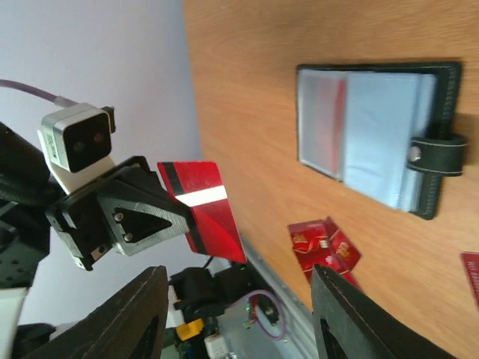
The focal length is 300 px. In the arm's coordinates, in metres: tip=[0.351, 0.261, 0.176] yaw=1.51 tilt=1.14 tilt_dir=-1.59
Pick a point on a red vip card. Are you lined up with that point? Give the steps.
Red vip card: pixel (195, 183)
Going straight down, the gripper lands: right of the image
Error right in the image ~ -0.111 m
Error up in the image ~ -0.024 m
Image right, in the arm's axes = (cos(yaw), sin(yaw)) = (cos(1.51), sin(1.51)) = (0.061, 0.998)
Image up, in the arm's axes = (-sin(yaw), cos(yaw)) = (-0.998, 0.061)
Move = error right * image right + error up * image up = -0.111 * (0.061, 0.998) + (-0.024) * (-0.998, 0.061) = (0.017, -0.112) m
New position = tip + move = (0.351, 0.261) + (0.017, -0.112) = (0.368, 0.149) m
Length of the move = sqrt(0.017**2 + (-0.112)**2) = 0.113 m
Lined up (within 0.02 m)? 0.113 >= 0.02, so no
